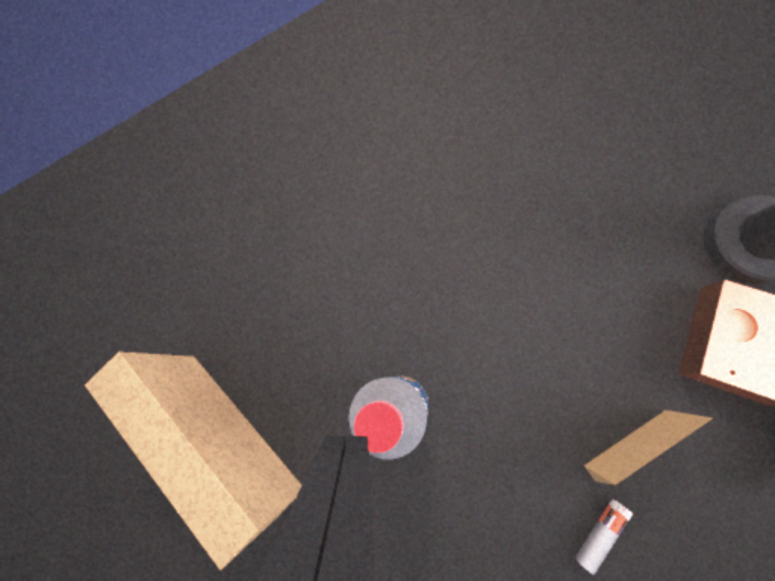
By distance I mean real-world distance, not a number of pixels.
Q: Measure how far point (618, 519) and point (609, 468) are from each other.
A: 5.1 cm.
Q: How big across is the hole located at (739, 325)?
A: 3.1 cm.
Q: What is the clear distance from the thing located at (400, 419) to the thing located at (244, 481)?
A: 10.2 cm.
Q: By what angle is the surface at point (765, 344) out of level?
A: 0°.
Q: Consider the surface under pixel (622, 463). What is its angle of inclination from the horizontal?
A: 90°.
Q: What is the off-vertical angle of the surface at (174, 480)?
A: 90°.
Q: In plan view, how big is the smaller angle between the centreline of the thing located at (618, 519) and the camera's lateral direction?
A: 53°.
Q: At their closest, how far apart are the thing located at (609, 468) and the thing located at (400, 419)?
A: 15.9 cm.
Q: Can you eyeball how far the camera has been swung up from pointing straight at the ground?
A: 13°.
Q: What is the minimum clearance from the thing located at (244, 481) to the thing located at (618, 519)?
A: 26.6 cm.
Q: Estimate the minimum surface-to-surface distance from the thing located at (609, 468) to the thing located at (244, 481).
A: 28.1 cm.
